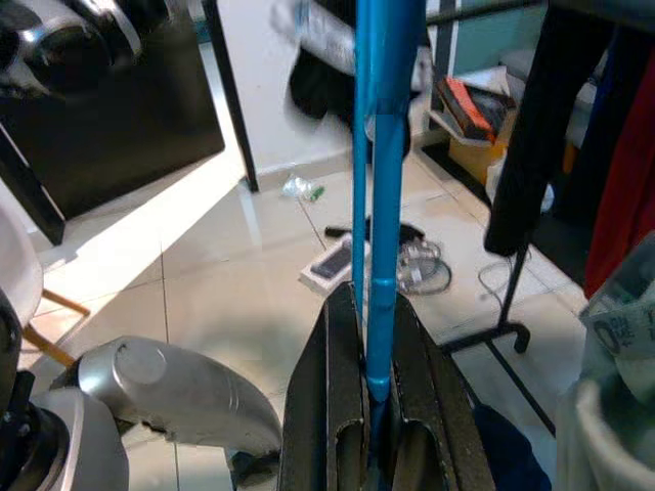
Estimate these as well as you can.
The distance between the lens and pixel (181,395) is 41 centimetres.
The scene depth at pixel (431,381) is 7 centimetres.
Comparing how far pixel (78,448) and pixel (399,407) are from the camera, the farther is pixel (78,448).
Pixel (102,385) appears at a camera distance of 36 centimetres.
The actual distance between pixel (431,381) and pixel (102,385) is close to 37 centimetres.
From pixel (181,395) to pixel (399,407) it is 39 centimetres.
The segment joining pixel (78,448) and pixel (47,64) has a length of 27 centimetres.
The distance from the camera to pixel (47,64) is 29 centimetres.
